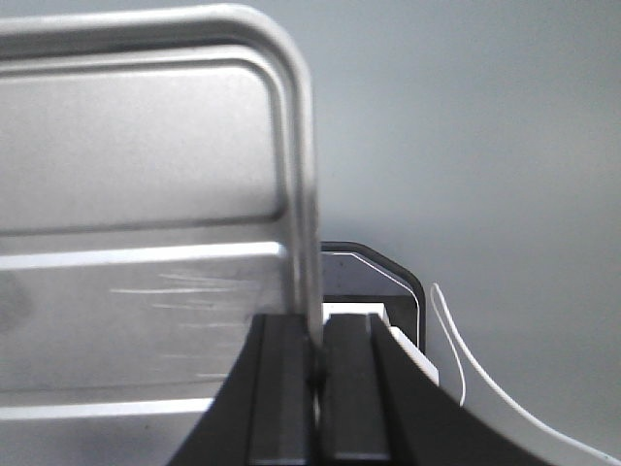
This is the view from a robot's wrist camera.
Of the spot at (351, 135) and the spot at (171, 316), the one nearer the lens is the spot at (171, 316).
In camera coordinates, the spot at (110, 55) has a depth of 0.12 m.
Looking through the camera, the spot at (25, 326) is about 0.14 m away.
